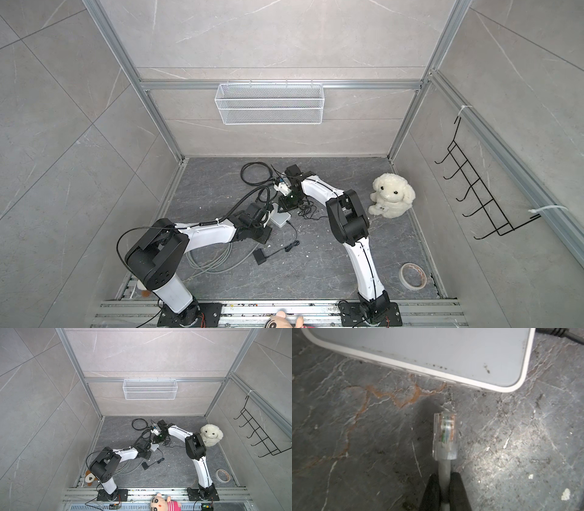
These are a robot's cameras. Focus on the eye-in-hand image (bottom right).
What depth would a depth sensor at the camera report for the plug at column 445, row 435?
8.6 cm.

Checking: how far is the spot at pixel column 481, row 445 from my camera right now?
10.3 cm.

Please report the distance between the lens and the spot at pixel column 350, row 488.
10.2 cm.

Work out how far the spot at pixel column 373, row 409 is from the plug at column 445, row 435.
4.4 cm.

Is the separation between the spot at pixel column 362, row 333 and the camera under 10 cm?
Yes.

